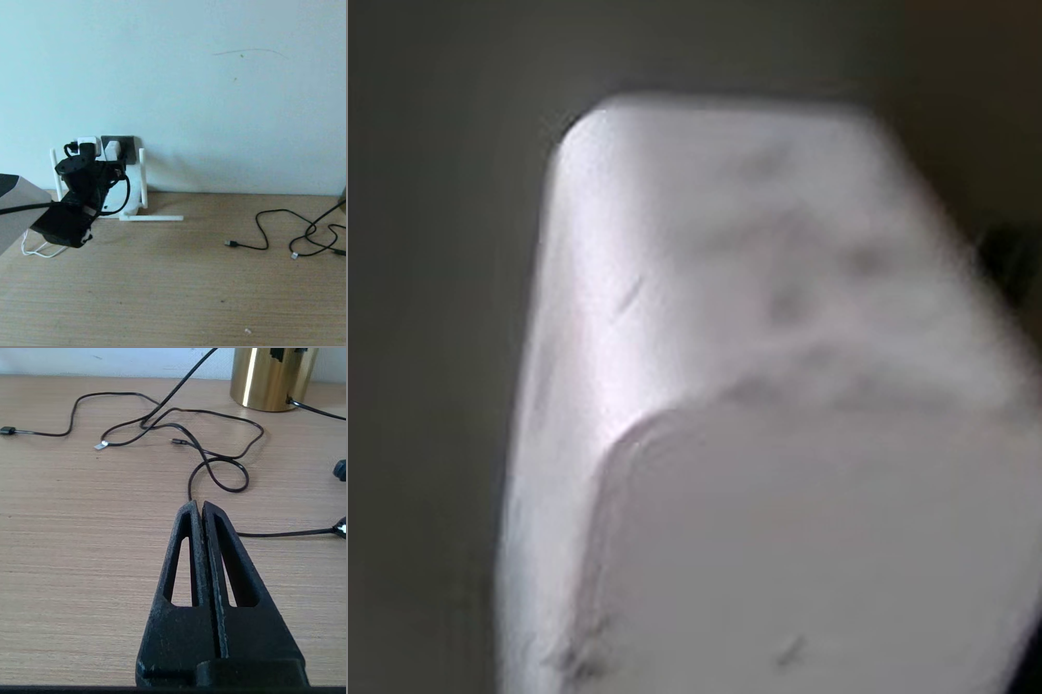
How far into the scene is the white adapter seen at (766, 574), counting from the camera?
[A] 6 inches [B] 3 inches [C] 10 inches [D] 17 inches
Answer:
[B] 3 inches
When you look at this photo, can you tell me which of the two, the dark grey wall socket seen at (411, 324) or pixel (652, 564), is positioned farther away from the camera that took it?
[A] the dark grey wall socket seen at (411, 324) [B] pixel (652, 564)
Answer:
[A] the dark grey wall socket seen at (411, 324)
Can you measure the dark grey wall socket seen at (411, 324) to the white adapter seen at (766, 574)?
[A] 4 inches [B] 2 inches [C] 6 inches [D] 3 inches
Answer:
[B] 2 inches
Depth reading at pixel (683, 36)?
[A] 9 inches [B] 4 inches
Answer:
[B] 4 inches
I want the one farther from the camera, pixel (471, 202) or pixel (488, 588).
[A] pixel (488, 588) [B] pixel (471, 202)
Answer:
[A] pixel (488, 588)
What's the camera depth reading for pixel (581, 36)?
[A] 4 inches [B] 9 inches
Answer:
[A] 4 inches
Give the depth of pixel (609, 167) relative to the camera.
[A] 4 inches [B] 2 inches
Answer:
[A] 4 inches
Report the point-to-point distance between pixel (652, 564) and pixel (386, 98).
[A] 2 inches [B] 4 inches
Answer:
[A] 2 inches
